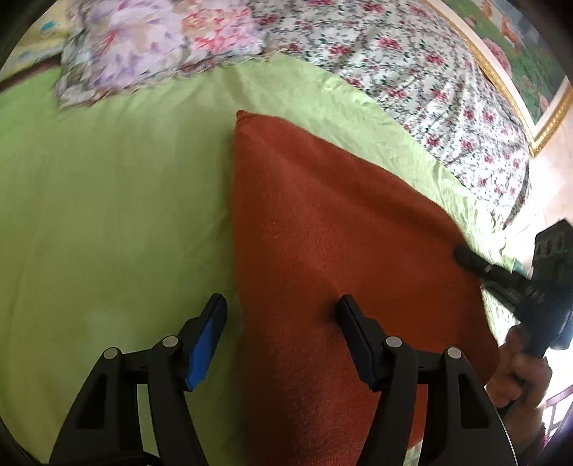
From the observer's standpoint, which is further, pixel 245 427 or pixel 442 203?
pixel 442 203

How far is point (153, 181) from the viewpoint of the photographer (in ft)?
0.492

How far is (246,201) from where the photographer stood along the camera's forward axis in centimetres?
14.9

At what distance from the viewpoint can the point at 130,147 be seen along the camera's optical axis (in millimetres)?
156

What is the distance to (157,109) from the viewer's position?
195mm

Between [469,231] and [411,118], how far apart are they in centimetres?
34.8

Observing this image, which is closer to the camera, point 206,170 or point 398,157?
point 206,170

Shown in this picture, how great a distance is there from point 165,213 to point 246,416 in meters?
0.144

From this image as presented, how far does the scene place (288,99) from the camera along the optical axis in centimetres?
31.2

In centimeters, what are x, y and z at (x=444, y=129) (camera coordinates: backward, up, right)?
(-43.2, 30.5, 44.9)

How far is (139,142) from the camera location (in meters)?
0.163

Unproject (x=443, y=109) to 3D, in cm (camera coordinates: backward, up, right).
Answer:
(-39.1, 34.3, 42.8)

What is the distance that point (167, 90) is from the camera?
217mm

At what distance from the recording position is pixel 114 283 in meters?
0.103

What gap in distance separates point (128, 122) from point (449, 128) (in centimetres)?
69.6

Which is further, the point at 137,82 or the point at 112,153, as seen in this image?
the point at 137,82

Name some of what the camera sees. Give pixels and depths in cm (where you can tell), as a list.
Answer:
- rust-red cloth [340, 233]
- light green sheet [107, 215]: 11.9 cm
- flowery blanket [394, 72]: 36.7 cm

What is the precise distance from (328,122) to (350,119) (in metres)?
0.068
